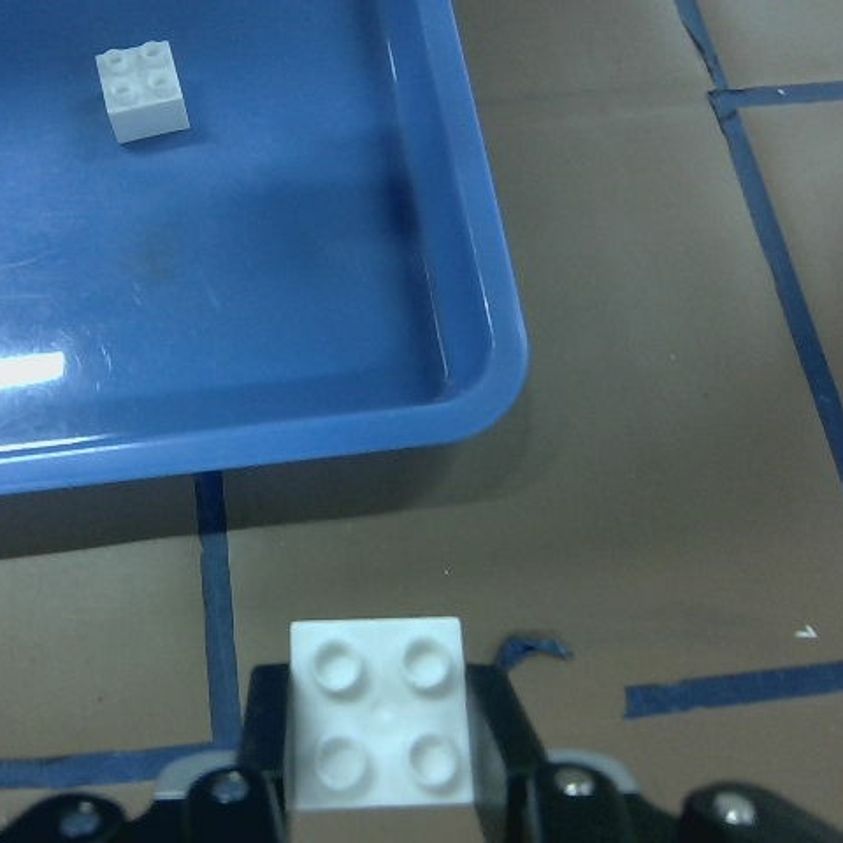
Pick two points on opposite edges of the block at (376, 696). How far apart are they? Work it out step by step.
Physical span ~ 3.1 cm
Endpoints: (373, 621), (381, 805)
Span in pixels = sqrt((381 - 373)**2 + (805 - 621)**2) = 184 px
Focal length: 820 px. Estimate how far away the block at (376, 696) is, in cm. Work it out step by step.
Depth = focal length * physical span / span in pixels = 820 * 3.1 / 184 = 13.8 cm
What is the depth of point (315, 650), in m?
0.148
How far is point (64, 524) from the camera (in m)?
0.297
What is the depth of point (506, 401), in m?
0.276
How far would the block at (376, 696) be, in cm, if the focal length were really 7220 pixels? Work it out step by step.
Depth = focal length * physical span / span in pixels = 7220 * 3.1 / 184 = 121.6 cm
